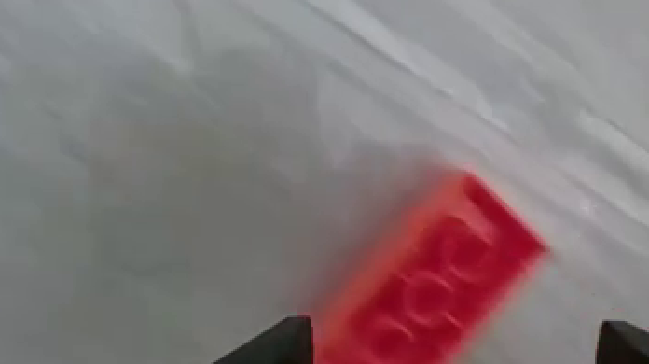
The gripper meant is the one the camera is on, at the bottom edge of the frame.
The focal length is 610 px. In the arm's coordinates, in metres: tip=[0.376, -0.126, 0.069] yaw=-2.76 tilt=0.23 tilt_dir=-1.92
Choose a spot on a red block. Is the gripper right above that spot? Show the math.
Red block: at (398, 322)
Where the gripper would land: (415, 283)
Gap right in the picture ≈ -0.004 m
Gap up in the picture ≈ -0.010 m
Picture right, in the arm's axes = (cos(yaw), sin(yaw)) = (cos(-2.76), sin(-2.76)) = (-0.928, -0.372)
Picture up, in the arm's axes = (-sin(yaw), cos(yaw)) = (0.372, -0.928)
Move = gap right × picture right + gap up × picture up = -0.004 × (-0.928, -0.372) + (-0.010) × (0.372, -0.928) = (0.000, 0.011) m
New position = tip + move = (0.376, -0.126) + (0.000, 0.011) = (0.376, -0.115) m
Length of the move = √(0.000² + 0.011²) = 0.011 m
Lined up (within 0.02 m)? 0.011 < 0.02, so yes
